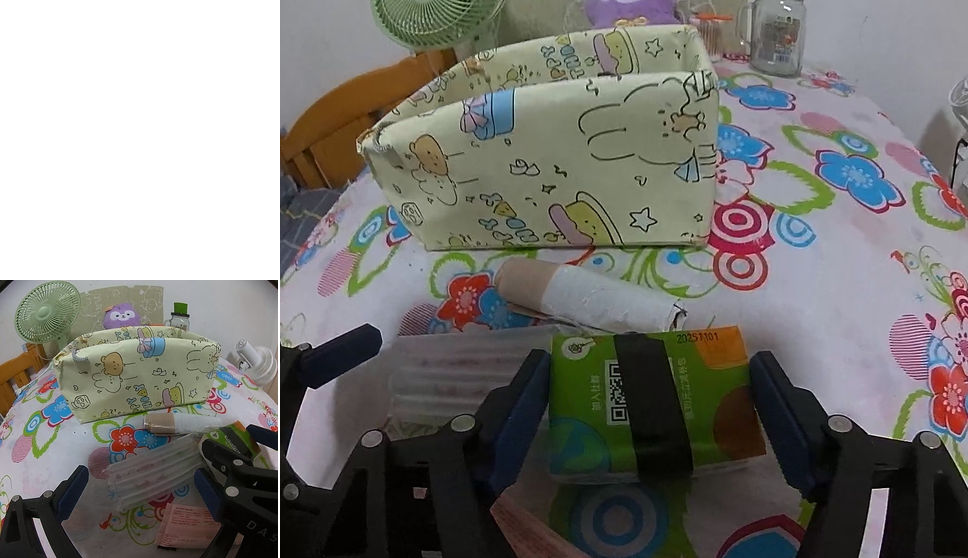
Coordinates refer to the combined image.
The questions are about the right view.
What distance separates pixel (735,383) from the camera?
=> 10.8 centimeters
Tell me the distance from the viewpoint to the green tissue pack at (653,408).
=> 10.4 centimeters
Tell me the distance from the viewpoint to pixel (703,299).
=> 16.3 centimeters
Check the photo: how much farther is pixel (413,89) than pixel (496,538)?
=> 49.0 centimeters
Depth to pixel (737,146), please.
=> 25.2 centimeters
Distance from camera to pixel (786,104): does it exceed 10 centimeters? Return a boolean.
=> true
